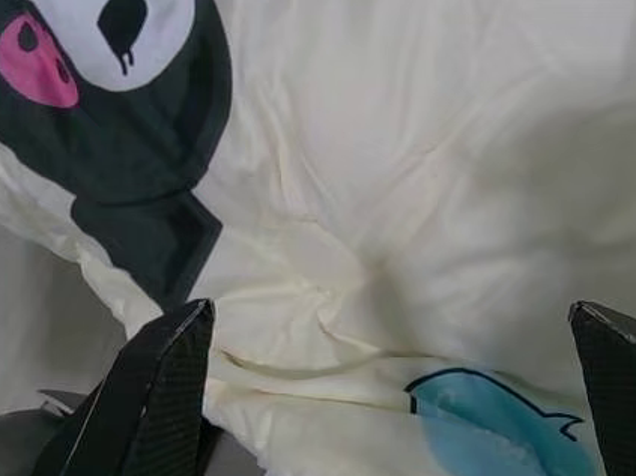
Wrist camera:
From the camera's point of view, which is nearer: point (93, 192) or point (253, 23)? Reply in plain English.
Point (253, 23) is closer to the camera.
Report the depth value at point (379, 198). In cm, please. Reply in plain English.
The camera is 19.7 cm from point (379, 198).
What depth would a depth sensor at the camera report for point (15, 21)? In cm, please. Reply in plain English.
Approximately 22.8 cm.
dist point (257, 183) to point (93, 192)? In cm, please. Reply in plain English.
It comes to 7.0 cm.
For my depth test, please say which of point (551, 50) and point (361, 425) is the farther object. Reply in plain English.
That's point (361, 425).
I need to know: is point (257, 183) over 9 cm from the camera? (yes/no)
yes
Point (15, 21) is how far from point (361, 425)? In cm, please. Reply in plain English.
Roughly 19.1 cm in a straight line.
